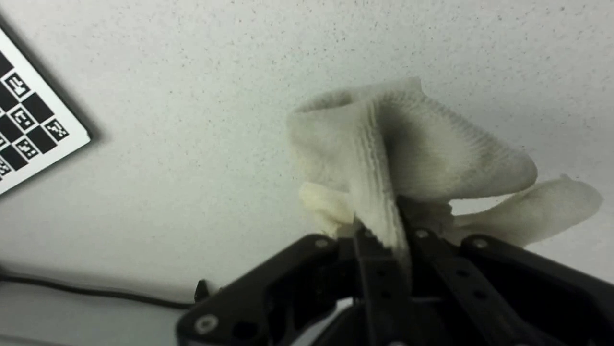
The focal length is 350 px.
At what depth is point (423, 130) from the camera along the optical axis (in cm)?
13.6

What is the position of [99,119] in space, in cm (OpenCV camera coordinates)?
(-26.0, -6.7, 43.8)

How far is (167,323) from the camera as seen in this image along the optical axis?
0.584 metres

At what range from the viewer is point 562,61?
0.329 metres

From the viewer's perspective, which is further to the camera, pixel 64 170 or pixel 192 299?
pixel 192 299

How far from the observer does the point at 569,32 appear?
0.316 meters

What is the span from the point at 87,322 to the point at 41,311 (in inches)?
3.42

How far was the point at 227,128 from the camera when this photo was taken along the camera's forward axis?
42.0 cm

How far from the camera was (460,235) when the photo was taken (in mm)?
146

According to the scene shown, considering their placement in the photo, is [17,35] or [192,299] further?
[192,299]

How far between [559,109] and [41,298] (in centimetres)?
81.0

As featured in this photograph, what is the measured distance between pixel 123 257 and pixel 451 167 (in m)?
0.579

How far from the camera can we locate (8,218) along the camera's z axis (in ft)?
1.830

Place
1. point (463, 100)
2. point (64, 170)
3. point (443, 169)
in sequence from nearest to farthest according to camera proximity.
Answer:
point (443, 169), point (463, 100), point (64, 170)

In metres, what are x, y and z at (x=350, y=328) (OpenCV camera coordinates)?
(0.010, 0.038, 0.085)

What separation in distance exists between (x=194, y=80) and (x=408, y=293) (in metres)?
0.366

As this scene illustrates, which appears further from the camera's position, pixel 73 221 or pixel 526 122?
pixel 73 221

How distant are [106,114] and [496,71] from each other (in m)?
0.441

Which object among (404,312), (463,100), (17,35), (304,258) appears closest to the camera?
(404,312)

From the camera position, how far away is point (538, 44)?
0.325 m

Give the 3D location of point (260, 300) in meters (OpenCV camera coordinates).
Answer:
(-0.013, 0.033, 0.092)

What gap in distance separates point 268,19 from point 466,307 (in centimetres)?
33.0

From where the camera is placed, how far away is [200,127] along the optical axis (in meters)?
0.424
